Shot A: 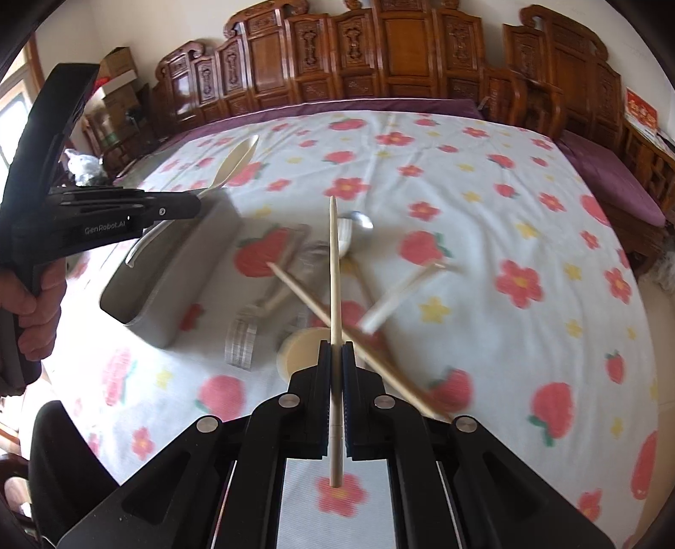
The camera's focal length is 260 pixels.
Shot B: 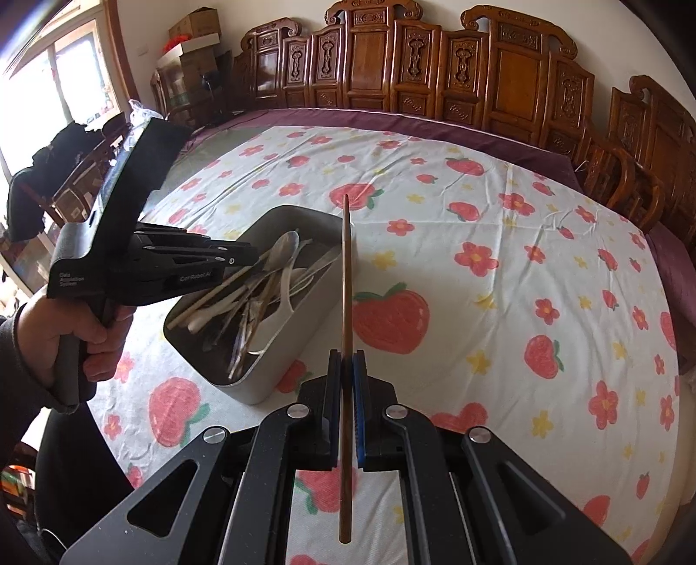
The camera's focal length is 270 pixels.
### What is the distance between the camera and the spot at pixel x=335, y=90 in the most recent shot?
1116 mm

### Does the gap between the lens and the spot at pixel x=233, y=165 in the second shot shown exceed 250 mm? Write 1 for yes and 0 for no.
1

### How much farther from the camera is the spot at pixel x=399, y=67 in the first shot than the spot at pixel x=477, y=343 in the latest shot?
642 mm

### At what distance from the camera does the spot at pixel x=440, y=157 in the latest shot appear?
473 mm

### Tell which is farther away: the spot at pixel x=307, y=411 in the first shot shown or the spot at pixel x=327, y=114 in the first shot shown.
The spot at pixel x=327, y=114 in the first shot shown

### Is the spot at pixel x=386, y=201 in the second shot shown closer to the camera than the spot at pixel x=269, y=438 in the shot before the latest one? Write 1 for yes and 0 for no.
0

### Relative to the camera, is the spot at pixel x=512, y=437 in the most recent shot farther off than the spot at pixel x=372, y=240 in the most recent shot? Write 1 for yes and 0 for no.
0

